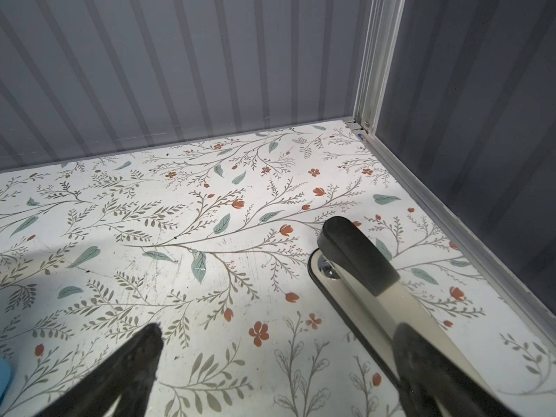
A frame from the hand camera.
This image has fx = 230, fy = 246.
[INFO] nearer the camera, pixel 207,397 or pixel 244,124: pixel 207,397
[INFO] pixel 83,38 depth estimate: 0.331 m
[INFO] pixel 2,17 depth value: 0.301 m
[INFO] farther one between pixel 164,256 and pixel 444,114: pixel 444,114
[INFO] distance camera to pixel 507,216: 0.258 m
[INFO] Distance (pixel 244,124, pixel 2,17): 0.345 m
